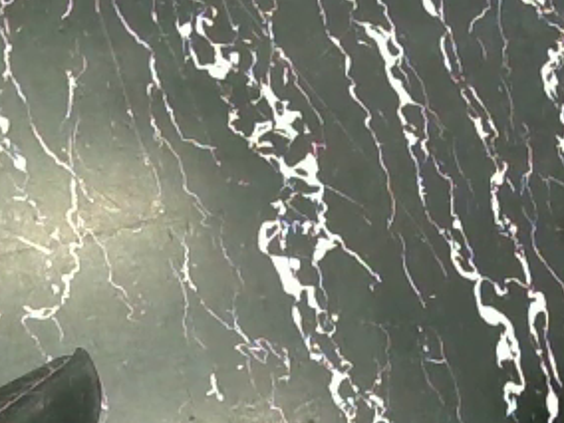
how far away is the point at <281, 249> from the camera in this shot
48.3 cm
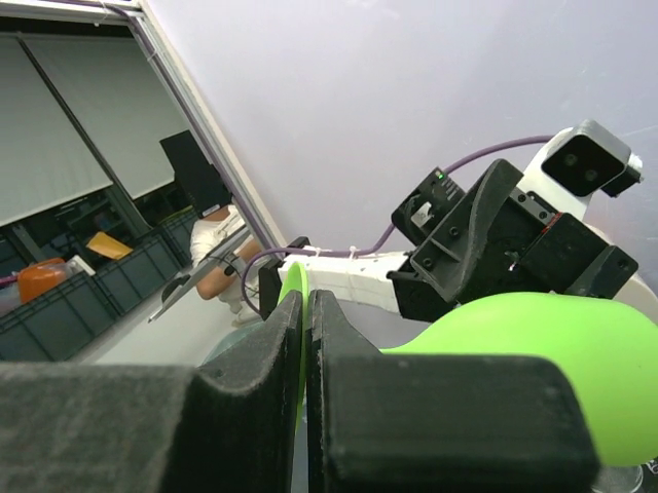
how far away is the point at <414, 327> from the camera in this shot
91.8 cm
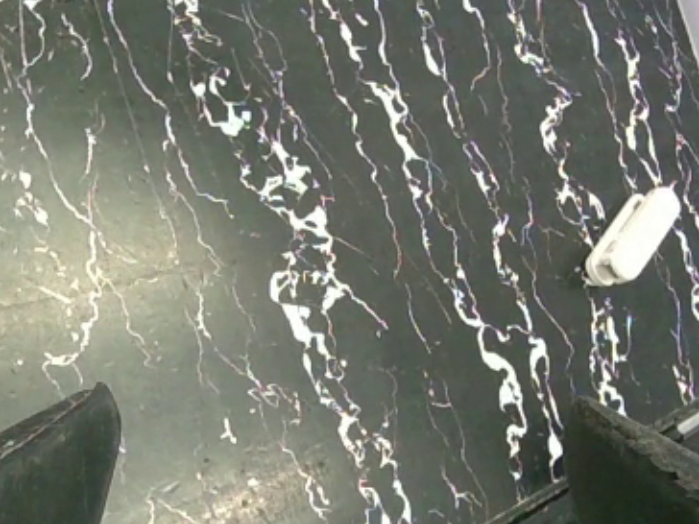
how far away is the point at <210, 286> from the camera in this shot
46.0 cm
